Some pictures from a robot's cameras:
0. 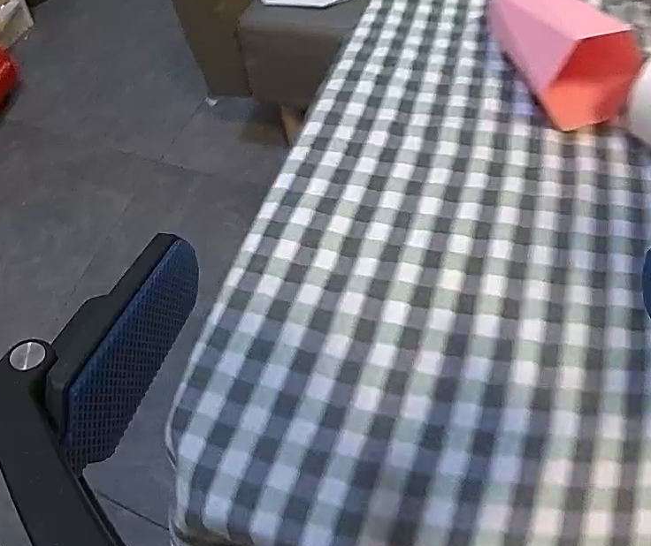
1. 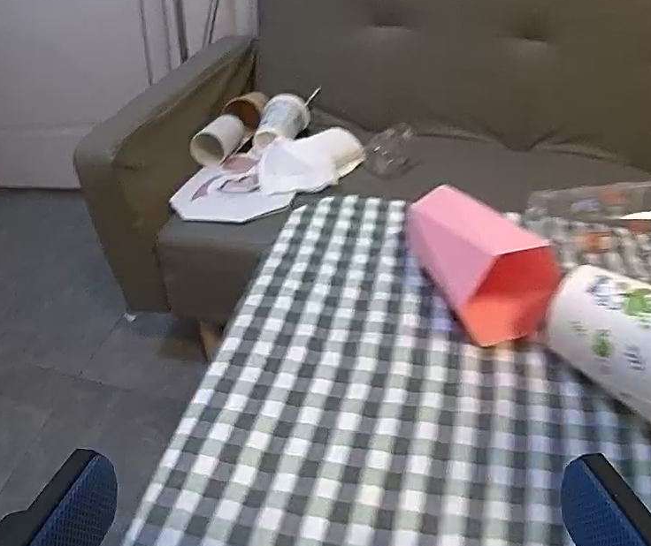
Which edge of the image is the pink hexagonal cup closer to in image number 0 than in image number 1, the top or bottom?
top

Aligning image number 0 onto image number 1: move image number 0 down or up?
down

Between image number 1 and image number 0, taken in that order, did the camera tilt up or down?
down

